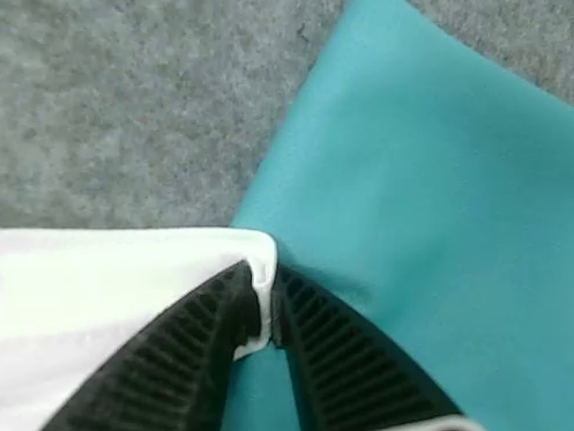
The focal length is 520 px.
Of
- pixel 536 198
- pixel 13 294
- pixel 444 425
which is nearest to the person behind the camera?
pixel 444 425

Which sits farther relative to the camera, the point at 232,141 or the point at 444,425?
the point at 232,141

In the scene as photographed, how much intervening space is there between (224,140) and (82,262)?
42 mm

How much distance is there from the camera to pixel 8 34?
0.375 feet

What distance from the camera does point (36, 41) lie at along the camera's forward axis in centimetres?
11.6

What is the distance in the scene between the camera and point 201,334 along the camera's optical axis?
10.0 cm

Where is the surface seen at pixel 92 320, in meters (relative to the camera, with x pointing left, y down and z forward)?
(0.042, 0.023, 0.115)

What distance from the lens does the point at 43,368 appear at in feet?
0.37

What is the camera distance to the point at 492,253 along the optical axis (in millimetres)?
134

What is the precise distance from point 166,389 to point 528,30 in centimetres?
12.9

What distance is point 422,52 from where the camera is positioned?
0.393 ft

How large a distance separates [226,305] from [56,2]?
2.99 inches

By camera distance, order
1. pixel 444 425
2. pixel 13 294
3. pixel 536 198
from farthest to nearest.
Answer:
pixel 536 198, pixel 13 294, pixel 444 425

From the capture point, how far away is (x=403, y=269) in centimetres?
12.9

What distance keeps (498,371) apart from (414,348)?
0.03 metres

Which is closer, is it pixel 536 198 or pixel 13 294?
pixel 13 294

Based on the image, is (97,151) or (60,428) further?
(97,151)

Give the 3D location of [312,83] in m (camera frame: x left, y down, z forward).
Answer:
(-0.006, -0.030, 0.119)

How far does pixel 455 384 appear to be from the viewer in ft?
0.44

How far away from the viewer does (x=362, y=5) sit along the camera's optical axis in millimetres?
119

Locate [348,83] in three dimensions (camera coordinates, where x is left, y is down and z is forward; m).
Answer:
(-0.014, -0.030, 0.119)

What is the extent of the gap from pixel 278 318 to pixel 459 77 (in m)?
0.07

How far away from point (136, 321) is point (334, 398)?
52 mm
